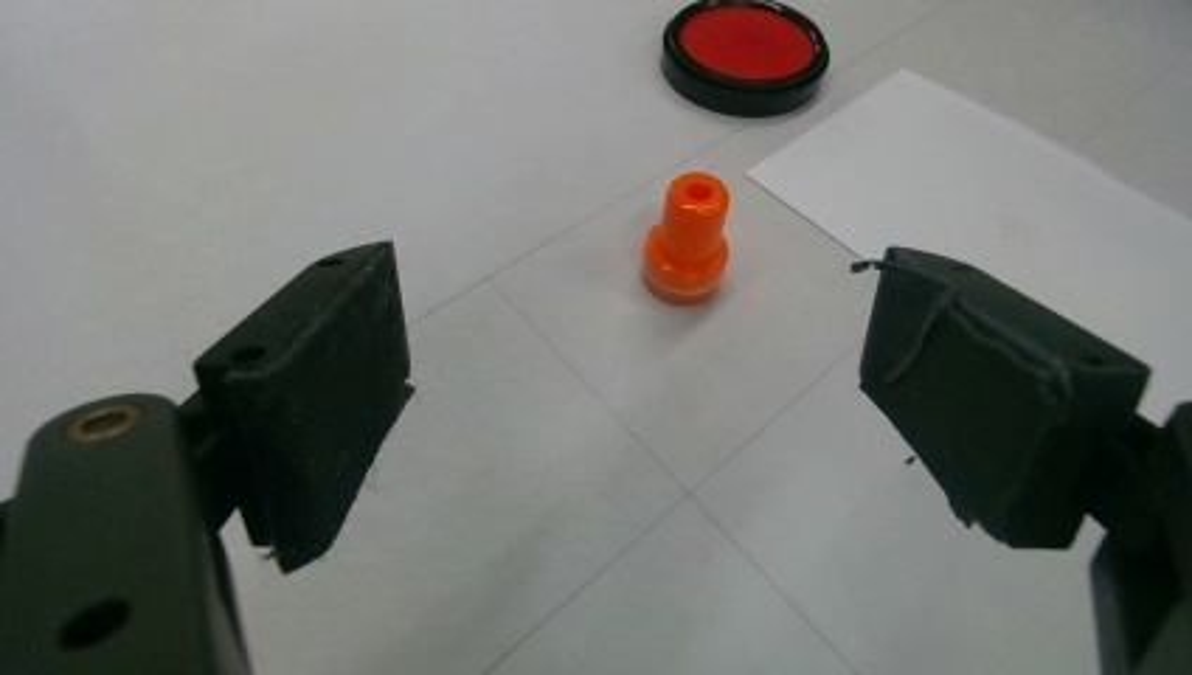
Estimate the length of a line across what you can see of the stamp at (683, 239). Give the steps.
Physical size ≈ 2.3 cm
Opposite edges: (648, 239), (723, 239)
Size in pixels = 723 − 648 = 75 px
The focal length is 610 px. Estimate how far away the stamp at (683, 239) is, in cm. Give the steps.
Distance = focal length × physical size ÷ size in pixels = 610 × 2.3 ÷ 75 = 18.7 cm
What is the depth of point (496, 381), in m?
0.174
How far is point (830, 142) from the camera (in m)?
0.235
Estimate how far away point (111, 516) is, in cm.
5.4
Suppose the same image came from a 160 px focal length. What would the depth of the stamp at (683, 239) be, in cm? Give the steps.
Distance = focal length × physical size ÷ size in pixels = 160 × 2.3 ÷ 75 = 4.9 cm
